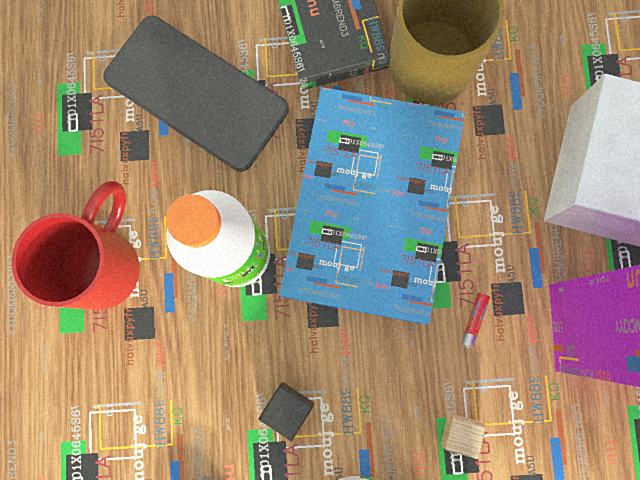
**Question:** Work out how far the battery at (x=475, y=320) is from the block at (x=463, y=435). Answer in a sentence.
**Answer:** The segment joining the battery at (x=475, y=320) and the block at (x=463, y=435) has a length of 8.9 cm.

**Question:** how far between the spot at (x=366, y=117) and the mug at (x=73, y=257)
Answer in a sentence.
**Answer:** The estimated distance from the mug at (x=73, y=257) to the spot at (x=366, y=117) is 26.9 cm.

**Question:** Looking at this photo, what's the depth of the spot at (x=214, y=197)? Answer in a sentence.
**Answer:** Relative to the camera, the spot at (x=214, y=197) sits at a depth of 41.5 cm.

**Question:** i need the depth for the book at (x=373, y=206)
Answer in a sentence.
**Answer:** The range from the camera to the book at (x=373, y=206) is 52.0 cm.

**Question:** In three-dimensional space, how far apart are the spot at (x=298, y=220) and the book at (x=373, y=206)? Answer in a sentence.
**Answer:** The distance separating the spot at (x=298, y=220) and the book at (x=373, y=206) is roughly 6.1 cm.

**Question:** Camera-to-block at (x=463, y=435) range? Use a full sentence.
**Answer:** The distance from the camera to the block at (x=463, y=435) comes out to 49.2 cm.

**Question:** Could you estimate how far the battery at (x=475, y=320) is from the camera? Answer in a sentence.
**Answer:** The distance from the camera to the battery at (x=475, y=320) is 51.8 cm.

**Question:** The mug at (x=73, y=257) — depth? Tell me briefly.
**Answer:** The mug at (x=73, y=257) is at a depth of 54.1 cm.

